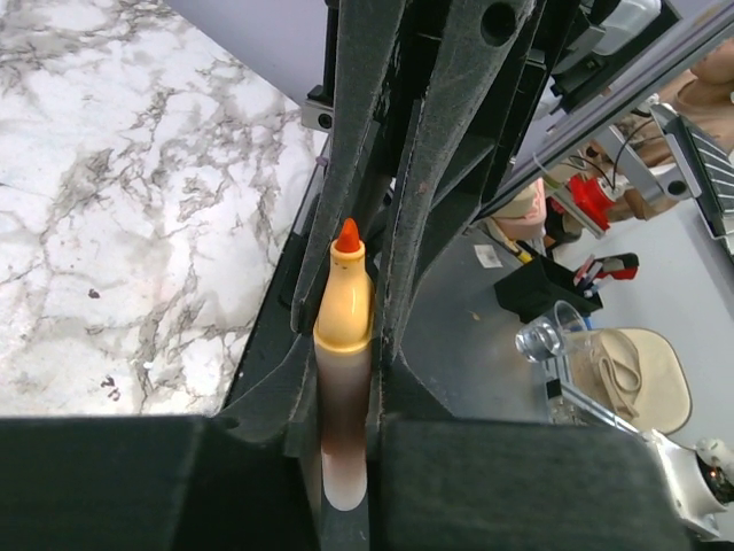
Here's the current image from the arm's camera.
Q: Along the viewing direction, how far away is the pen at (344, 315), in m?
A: 0.099 m
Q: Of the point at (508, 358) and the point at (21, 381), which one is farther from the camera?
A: the point at (508, 358)
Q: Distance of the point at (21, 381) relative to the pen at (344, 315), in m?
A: 0.340 m
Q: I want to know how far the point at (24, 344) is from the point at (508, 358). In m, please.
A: 0.645 m
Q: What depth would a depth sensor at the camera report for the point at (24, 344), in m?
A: 0.334 m
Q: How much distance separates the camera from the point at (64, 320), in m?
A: 0.359 m
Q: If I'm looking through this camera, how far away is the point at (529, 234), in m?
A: 0.904 m
